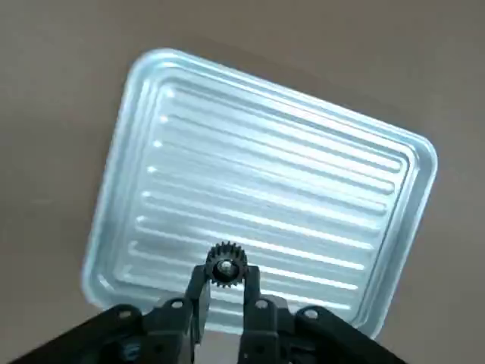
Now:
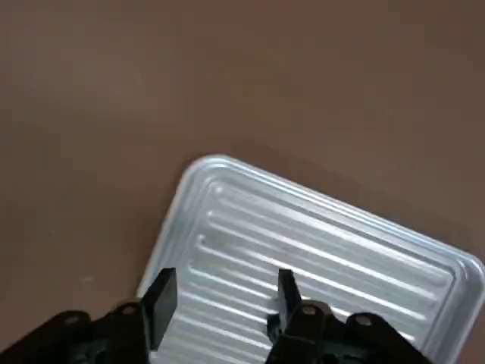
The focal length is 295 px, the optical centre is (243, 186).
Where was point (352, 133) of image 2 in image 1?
[299, 25]
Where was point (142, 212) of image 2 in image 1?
[93, 127]
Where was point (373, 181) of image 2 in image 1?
[325, 73]
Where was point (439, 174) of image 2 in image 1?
[386, 61]
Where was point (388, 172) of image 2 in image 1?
[338, 63]
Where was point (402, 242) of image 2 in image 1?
[358, 131]
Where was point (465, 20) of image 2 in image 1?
out of view
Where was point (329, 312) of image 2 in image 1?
on the gripper
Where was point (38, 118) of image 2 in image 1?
out of view
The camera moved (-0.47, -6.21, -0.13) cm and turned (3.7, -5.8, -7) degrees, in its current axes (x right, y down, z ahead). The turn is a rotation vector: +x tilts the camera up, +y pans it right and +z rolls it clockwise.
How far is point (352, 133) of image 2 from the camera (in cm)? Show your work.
Match in image 1: (299, 25)
Lens distortion: small
Without the rotation = (299, 25) rotated by (-3.7, 5.8, 7) degrees = (346, 55)
Shift in y = 55 − 133 = -78 px
Pixels from centre = 55 − 186 = -131 px
Depth = (focal length × move down − pixels from centre × move ahead) / shift = (295 × (-6.21) − (-131) × (-0.13)) / (-78) = (-1831.95 − 17.03) / (-78) = -1848.98 / (-78) = 23.7 cm
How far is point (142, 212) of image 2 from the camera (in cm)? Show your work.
Match in image 1: (93, 127)
Lens distortion: small
Without the rotation = (93, 127) rotated by (-3.7, 5.8, 7) degrees = (137, 134)
Shift in y = 134 − 212 = -78 px
Pixels from centre = 134 − 186 = -52 px
Depth = (focal length × move down − pixels from centre × move ahead) / shift = (295 × (-6.21) − (-52) × (-0.13)) / (-78) = (-1831.95 − 6.76) / (-78) = -1838.71 / (-78) = 23.6 cm
